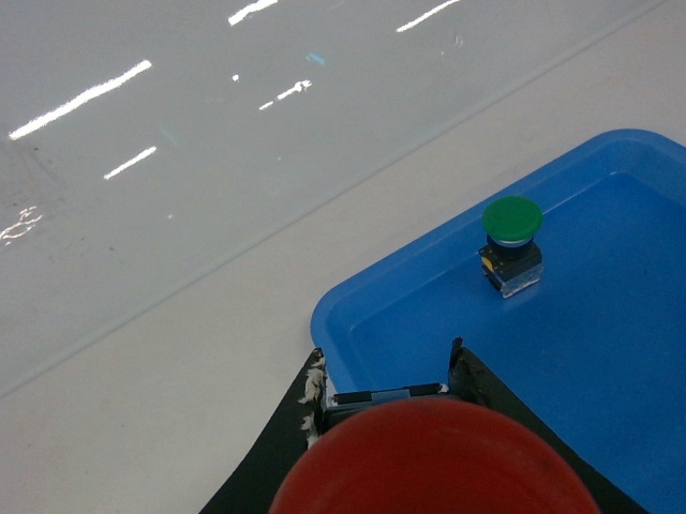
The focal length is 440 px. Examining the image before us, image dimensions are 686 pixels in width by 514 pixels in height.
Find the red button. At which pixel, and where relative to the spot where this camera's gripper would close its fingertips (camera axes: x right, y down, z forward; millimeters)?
[435,460], offset (2, 4, -41)

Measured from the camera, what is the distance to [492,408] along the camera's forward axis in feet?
0.259

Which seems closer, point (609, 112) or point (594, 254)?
point (594, 254)

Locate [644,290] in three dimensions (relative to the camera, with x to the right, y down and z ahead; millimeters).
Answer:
(207, 16, 309)

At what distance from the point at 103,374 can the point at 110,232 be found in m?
0.135

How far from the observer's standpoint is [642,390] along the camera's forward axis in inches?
10.76

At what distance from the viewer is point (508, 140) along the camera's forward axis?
0.442 meters

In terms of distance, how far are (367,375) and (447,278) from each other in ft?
0.338

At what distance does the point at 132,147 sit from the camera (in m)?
0.395

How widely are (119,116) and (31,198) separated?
0.108 m

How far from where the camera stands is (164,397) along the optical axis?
1.226 feet

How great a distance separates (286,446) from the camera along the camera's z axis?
0.070 metres

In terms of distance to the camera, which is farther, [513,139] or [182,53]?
[513,139]

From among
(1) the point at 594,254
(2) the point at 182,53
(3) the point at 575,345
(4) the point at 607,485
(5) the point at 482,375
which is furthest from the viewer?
(2) the point at 182,53

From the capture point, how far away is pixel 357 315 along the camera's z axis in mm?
354

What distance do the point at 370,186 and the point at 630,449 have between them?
0.315 metres

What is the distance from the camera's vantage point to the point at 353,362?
32.7 cm

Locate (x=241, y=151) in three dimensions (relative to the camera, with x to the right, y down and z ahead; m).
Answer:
(-0.111, -0.116, 0.427)
